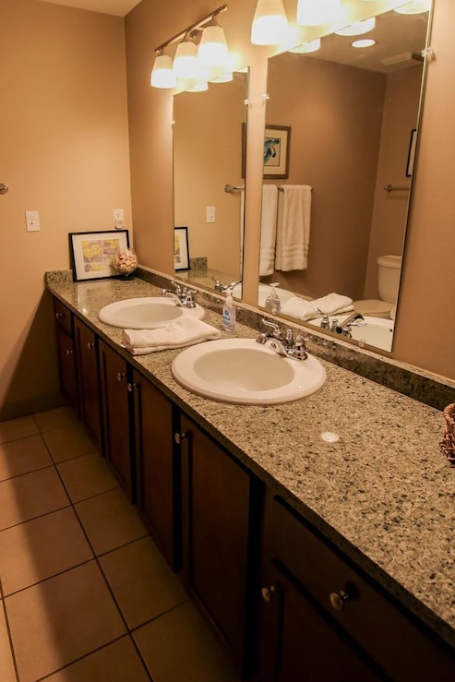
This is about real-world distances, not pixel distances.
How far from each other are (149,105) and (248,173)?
99 cm

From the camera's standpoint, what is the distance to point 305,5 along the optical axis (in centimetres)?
115

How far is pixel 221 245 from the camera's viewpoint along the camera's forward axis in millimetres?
1914

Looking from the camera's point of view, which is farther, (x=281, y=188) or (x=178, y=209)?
(x=178, y=209)

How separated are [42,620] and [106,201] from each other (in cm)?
208

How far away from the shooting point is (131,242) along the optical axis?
8.92 feet

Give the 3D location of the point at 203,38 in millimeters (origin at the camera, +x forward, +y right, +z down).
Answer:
(1575, -91, -1149)

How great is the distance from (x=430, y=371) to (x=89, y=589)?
1.36 meters

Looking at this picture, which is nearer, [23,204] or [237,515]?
[237,515]

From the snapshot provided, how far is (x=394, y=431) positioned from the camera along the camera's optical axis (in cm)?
104

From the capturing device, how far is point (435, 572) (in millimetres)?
676

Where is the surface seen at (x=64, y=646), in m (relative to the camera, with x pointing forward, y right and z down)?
(1.40, -0.51, 0.95)

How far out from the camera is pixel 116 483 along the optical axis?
213 cm

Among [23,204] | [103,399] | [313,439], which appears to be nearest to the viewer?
[313,439]

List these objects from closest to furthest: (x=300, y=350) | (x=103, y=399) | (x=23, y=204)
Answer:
(x=300, y=350), (x=103, y=399), (x=23, y=204)

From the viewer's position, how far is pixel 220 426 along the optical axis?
1.03 m

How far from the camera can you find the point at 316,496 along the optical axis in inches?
32.2

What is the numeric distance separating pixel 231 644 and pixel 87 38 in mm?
2787

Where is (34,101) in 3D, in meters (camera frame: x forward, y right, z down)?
(2.19, -1.03, -1.29)

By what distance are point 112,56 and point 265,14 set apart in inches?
56.6

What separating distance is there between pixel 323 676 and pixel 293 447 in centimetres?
41

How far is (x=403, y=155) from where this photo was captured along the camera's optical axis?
1.15 meters

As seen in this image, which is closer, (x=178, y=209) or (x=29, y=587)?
(x=29, y=587)
